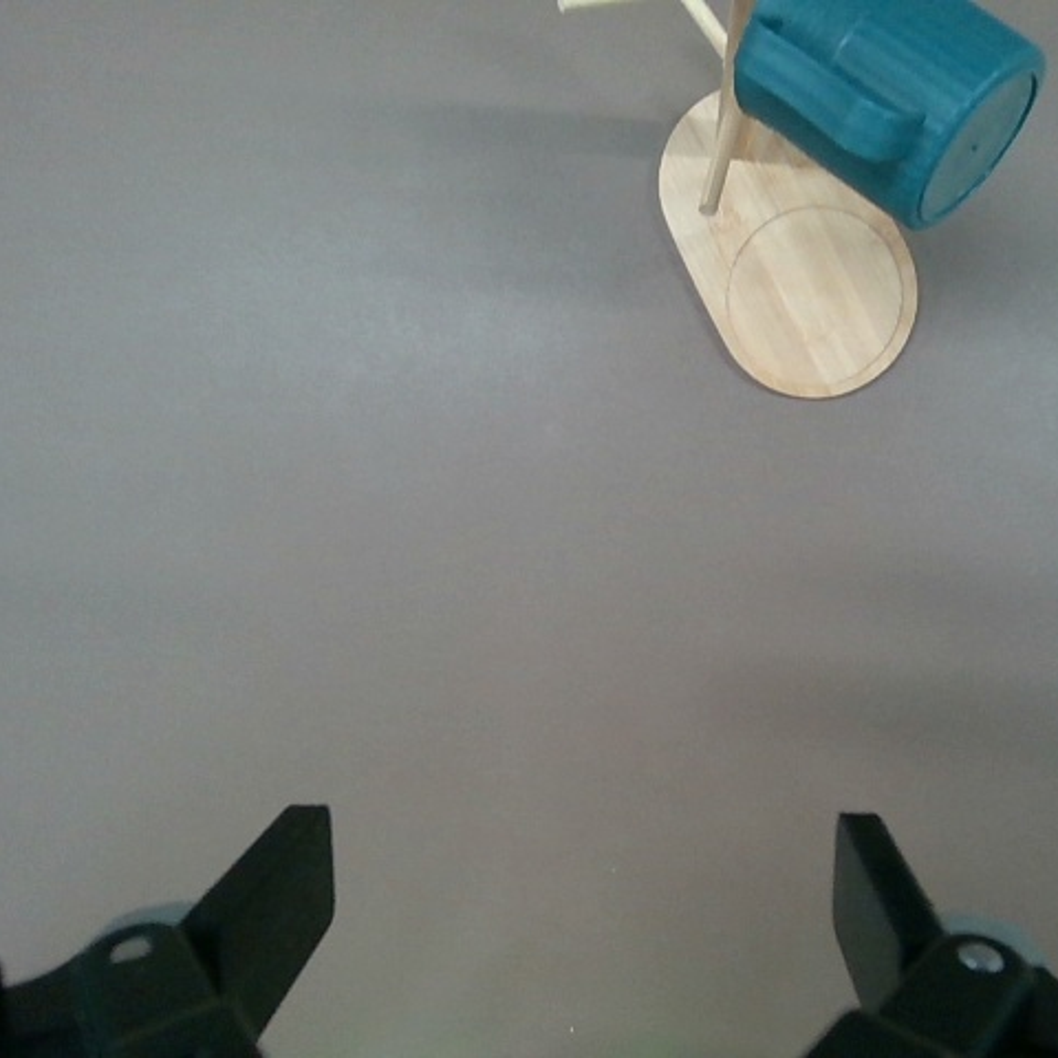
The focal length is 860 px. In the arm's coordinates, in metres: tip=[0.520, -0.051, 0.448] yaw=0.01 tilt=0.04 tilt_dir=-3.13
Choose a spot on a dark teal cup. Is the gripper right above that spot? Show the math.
Dark teal cup: at (904, 93)
Going straight down, the gripper lands at: (652, 568)
Gap right in the image ≈ 0.103 m
Gap up in the image ≈ 0.207 m
Image right, in the arm's axes = (cos(yaw), sin(yaw)) = (cos(0.01), sin(0.01)) = (1.000, 0.010)
Image up, in the arm's axes = (-sin(yaw), cos(yaw)) = (-0.010, 1.000)
Move = gap right * image right + gap up * image up = 0.103 * (1.000, 0.010) + 0.207 * (-0.010, 1.000) = (0.101, 0.208) m
Goal = tip + move = (0.520, -0.051) + (0.101, 0.208) = (0.621, 0.157) m
Distance to move = sqrt(0.101^2 + 0.208^2) = 0.231 m
Lined up (within 0.02 m)? 0.231 >= 0.02, so no
